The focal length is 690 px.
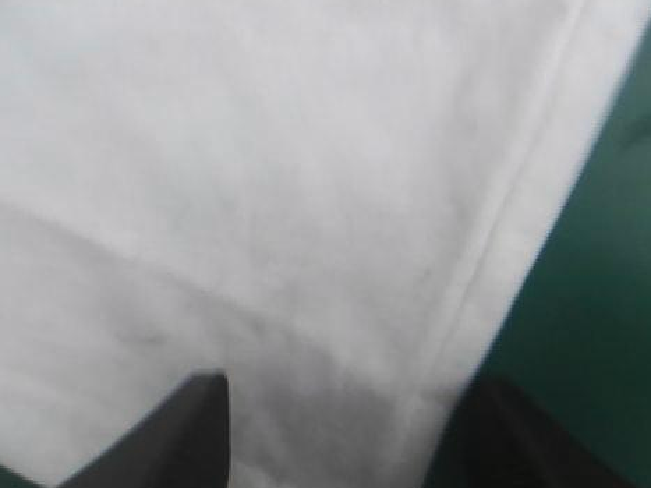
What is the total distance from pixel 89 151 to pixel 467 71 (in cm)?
6.7

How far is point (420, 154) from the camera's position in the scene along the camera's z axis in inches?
4.26

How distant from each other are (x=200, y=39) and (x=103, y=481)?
0.07 m

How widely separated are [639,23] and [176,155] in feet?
0.25

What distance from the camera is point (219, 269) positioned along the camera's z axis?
12.4 centimetres

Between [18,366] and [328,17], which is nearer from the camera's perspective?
[328,17]

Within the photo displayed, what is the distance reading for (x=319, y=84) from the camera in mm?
111

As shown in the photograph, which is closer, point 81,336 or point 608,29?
point 608,29

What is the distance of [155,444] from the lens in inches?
3.64

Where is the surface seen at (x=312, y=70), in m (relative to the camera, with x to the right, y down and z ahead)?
(-0.002, -0.028, 0.111)

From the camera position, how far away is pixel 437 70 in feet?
0.34

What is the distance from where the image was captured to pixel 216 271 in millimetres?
124

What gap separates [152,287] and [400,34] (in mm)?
63

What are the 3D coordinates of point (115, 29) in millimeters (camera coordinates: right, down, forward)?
(-35, -36, 117)

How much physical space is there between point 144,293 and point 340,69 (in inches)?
2.16

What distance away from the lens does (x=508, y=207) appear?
107 mm

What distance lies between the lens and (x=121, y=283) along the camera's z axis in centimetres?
12.9

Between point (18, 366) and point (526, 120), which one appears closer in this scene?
point (526, 120)

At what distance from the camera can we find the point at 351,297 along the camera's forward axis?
4.70 inches

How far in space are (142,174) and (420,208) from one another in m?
0.05

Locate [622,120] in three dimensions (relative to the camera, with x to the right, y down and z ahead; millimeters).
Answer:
(44, -18, 102)
